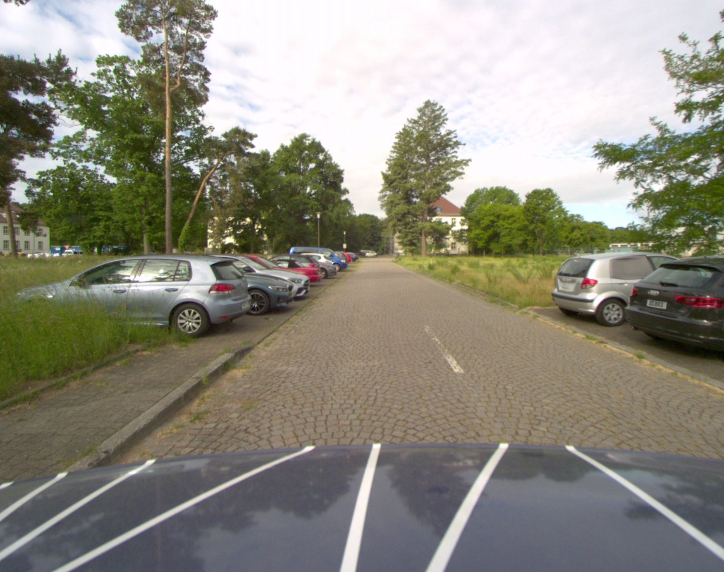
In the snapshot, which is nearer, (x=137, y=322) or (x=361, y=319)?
(x=137, y=322)

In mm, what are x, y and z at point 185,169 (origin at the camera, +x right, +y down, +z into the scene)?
(-24939, -16660, 53515)

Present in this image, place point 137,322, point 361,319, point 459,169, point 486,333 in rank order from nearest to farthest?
1. point 137,322
2. point 486,333
3. point 361,319
4. point 459,169

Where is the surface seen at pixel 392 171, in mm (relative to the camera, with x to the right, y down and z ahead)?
(5848, -21605, 68933)

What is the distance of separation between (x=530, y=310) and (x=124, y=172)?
51.7m

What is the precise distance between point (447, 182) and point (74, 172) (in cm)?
6687

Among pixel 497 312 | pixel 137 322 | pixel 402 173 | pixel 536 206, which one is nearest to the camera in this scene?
pixel 137 322

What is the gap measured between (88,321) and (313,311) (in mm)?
6155

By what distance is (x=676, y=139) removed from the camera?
11.6 meters

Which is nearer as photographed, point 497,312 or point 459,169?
point 497,312

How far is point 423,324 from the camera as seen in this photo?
341 inches

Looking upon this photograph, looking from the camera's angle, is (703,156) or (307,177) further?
(307,177)

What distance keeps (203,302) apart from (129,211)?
52.4 metres

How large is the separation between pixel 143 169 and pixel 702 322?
5614 centimetres

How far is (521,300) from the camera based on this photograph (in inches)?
449

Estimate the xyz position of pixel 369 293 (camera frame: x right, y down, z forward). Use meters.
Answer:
(0.31, 0.28, 14.62)

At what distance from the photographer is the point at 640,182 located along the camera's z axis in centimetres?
1069

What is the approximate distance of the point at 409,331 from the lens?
7.87m

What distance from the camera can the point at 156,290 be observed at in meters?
7.05

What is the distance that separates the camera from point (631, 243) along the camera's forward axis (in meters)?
12.2

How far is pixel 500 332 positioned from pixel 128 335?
6746mm

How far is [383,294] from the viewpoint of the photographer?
48.2 ft

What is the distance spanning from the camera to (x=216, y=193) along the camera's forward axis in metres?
54.0
